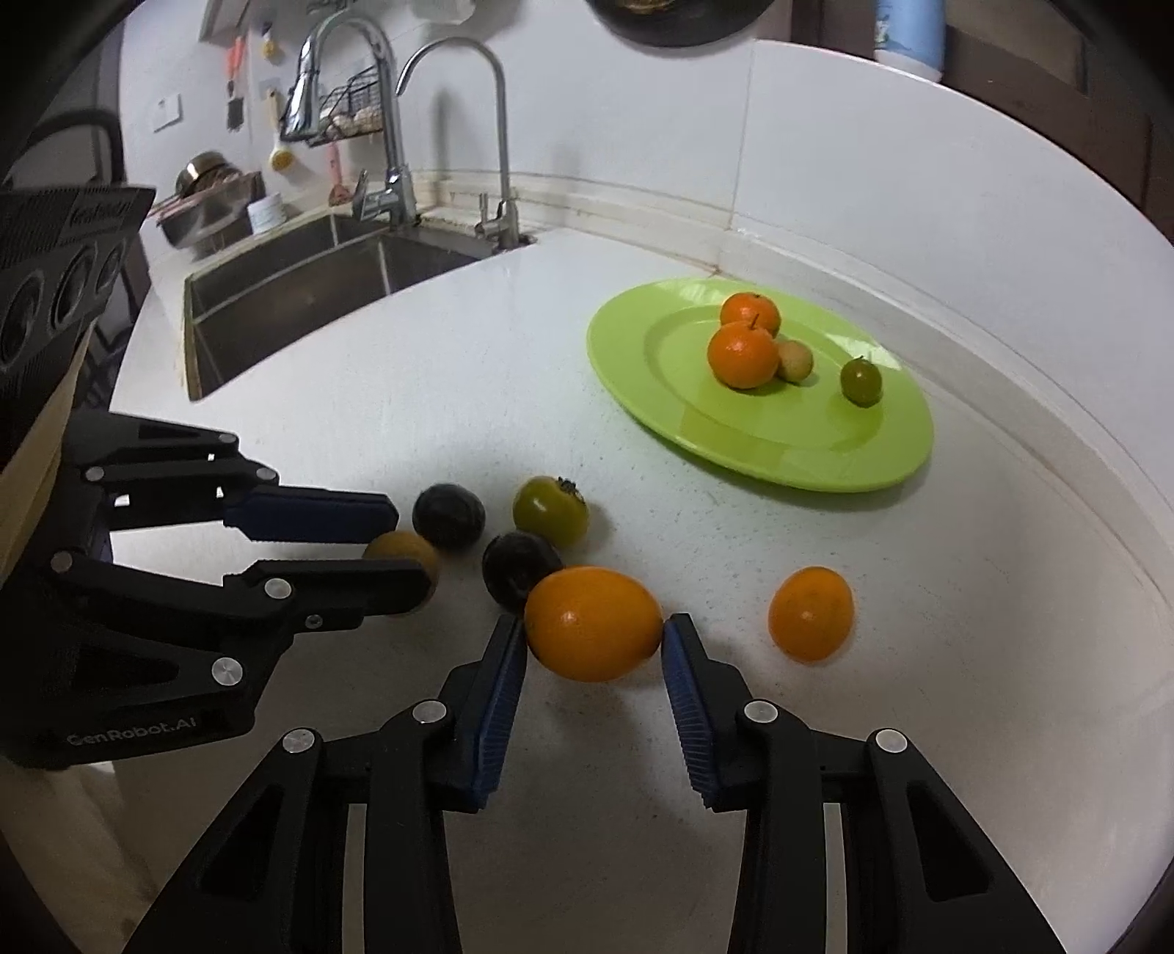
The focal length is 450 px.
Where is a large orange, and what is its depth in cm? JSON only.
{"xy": [593, 624], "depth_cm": 11.0}
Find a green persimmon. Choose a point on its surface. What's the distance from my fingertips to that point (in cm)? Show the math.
Where the fingertips would meet: pixel (597, 629), depth ≈ 12.9 cm
Green persimmon: pixel (551, 512), depth ≈ 16.2 cm
Forward = object depth - fingertip depth = 16.2 - 12.9 = 3.3 cm
Right of the fingertips ≈ -1.6 cm
Down from the fingertips ≈ -3.4 cm
Straight-line distance = √(forward² + right² + down²) = √(3.3² + (-1.6)² + (-3.4)²) = 5.0 cm
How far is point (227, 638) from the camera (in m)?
0.069
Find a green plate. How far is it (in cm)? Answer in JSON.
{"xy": [844, 456], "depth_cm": 20.0}
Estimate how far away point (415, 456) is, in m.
0.210
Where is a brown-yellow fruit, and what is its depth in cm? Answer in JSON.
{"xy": [400, 547], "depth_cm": 13.4}
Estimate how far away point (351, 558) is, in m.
0.169
